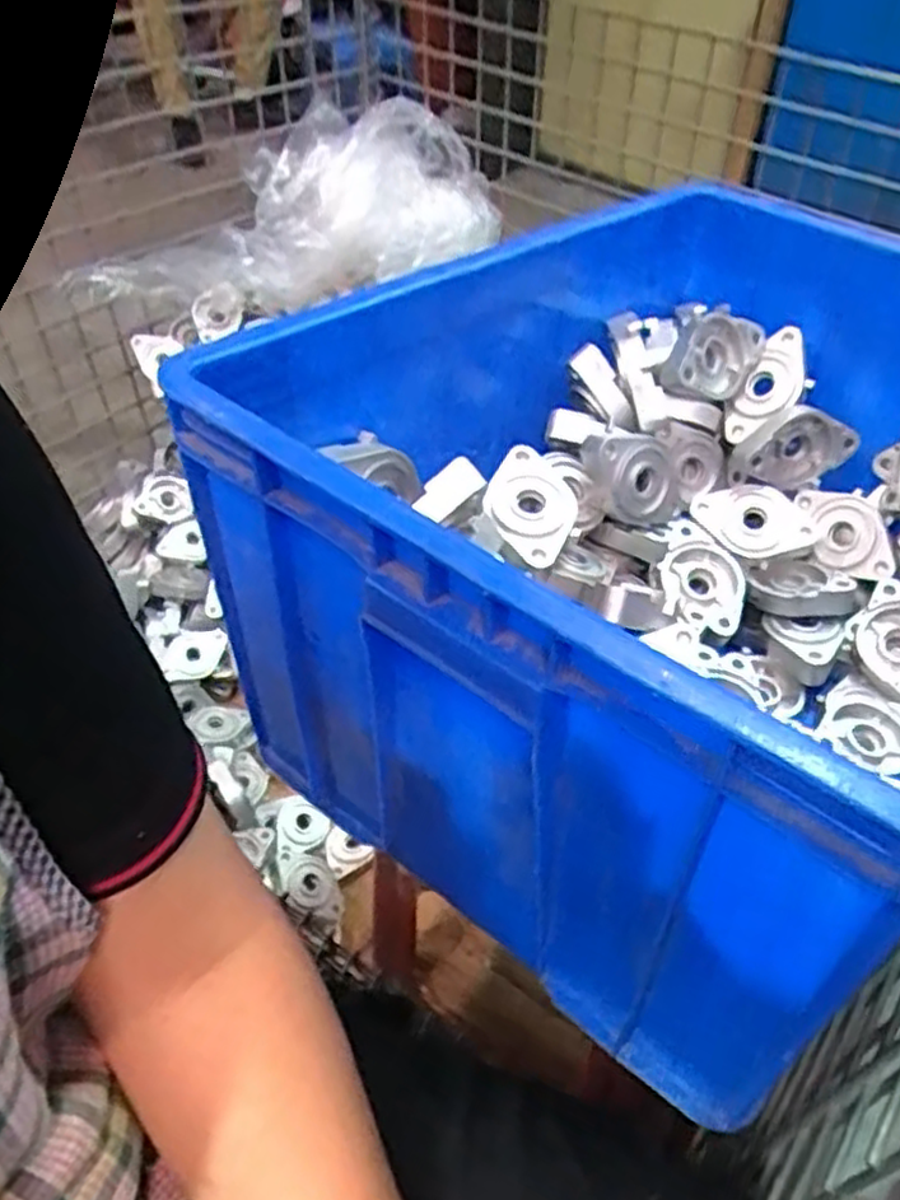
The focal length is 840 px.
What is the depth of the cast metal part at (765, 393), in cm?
68.9
